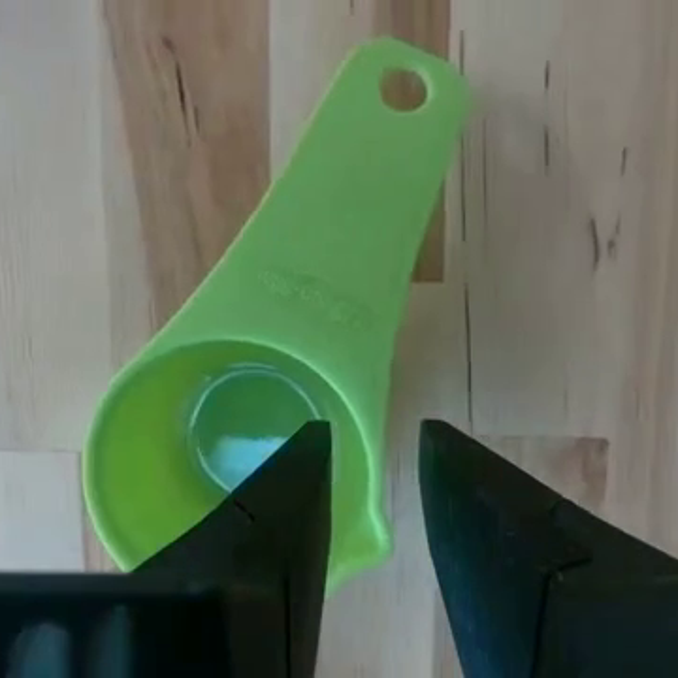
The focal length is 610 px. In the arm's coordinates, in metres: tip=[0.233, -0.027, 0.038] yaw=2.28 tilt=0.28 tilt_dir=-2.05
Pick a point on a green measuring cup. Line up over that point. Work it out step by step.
Green measuring cup: pixel (270, 356)
Going straight down, the gripper lands at: (384, 427)
Error right in the picture ≈ -0.025 m
Error up in the picture ≈ 0.014 m
Picture right, in the arm's axes = (cos(yaw), sin(yaw)) = (cos(2.28), sin(2.28)) = (-0.651, 0.759)
Picture up, in the arm's axes = (-sin(yaw), cos(yaw)) = (-0.759, -0.651)
Move = error right × picture right + error up × picture up = -0.025 × (-0.651, 0.759) + 0.014 × (-0.759, -0.651) = (0.006, -0.028) m
Goal = tip + move = (0.233, -0.027) + (0.006, -0.028) = (0.239, -0.055) m
Distance to move = √(0.006² + (-0.028)²) = 0.029 m
Already lined up (within 0.02 m)? 0.029 ≥ 0.02, so no
